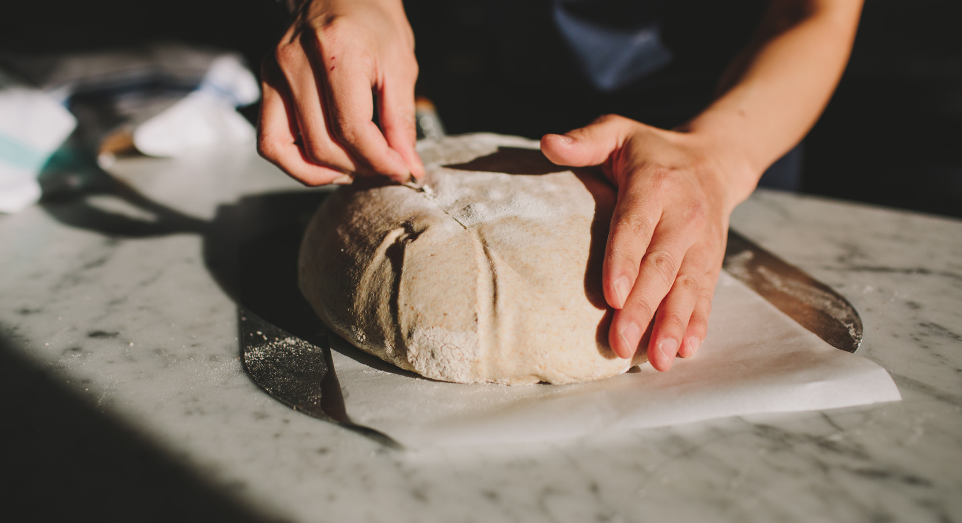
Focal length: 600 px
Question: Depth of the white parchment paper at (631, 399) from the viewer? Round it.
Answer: Its depth is about 35 centimeters.

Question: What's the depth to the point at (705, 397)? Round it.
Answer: Roughly 35 centimeters.

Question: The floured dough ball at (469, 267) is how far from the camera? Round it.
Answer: 37 centimeters.

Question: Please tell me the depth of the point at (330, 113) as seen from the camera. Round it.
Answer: It's roughly 39 centimeters from the lens.

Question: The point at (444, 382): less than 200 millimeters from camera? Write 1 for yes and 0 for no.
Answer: 0

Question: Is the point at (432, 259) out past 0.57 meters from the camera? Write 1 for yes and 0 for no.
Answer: 0

